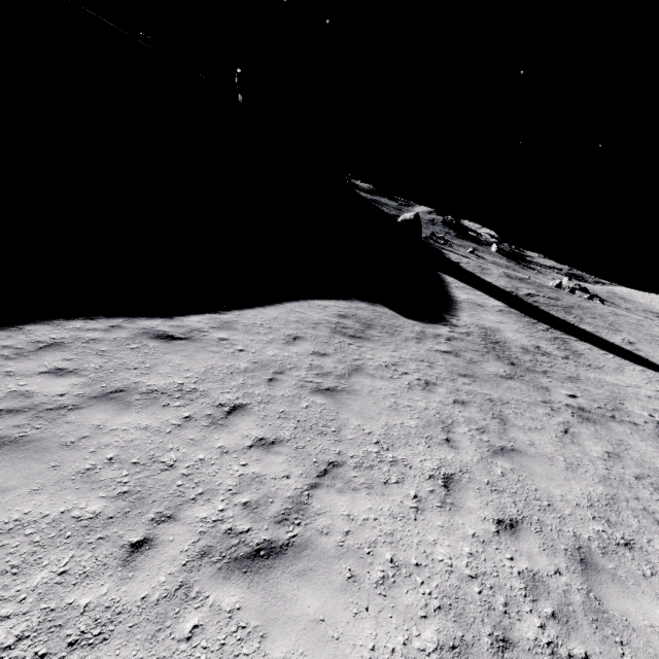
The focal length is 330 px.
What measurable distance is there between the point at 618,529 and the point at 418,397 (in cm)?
435

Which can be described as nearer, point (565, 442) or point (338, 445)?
point (338, 445)

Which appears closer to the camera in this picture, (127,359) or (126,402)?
(126,402)

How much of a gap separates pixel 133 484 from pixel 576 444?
10191 millimetres

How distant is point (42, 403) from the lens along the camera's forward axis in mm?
5406

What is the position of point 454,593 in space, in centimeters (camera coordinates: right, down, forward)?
(153, 324, 404)

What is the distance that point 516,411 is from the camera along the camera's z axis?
9.73 metres

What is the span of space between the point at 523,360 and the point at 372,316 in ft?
25.0

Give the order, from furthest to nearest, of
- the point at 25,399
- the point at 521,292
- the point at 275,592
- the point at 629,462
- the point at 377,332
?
1. the point at 521,292
2. the point at 377,332
3. the point at 629,462
4. the point at 25,399
5. the point at 275,592

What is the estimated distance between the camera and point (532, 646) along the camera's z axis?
3695mm

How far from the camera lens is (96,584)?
3361 mm

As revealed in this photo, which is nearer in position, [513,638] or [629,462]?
[513,638]

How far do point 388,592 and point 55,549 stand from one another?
12.3 ft

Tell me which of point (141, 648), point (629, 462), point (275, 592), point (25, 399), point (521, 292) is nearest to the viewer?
point (141, 648)

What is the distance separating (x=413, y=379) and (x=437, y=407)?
1.36 meters

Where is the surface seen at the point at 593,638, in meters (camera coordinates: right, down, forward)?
(3.17, 3.71, 3.95)

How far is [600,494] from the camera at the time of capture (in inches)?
268

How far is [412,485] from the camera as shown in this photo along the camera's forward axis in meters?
5.62

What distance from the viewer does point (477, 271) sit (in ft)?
124

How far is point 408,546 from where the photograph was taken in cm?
451

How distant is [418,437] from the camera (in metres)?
7.01

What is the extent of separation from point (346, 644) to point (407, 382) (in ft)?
21.6

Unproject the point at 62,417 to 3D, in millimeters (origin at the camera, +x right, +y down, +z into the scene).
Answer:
(-4242, 1398, 5230)
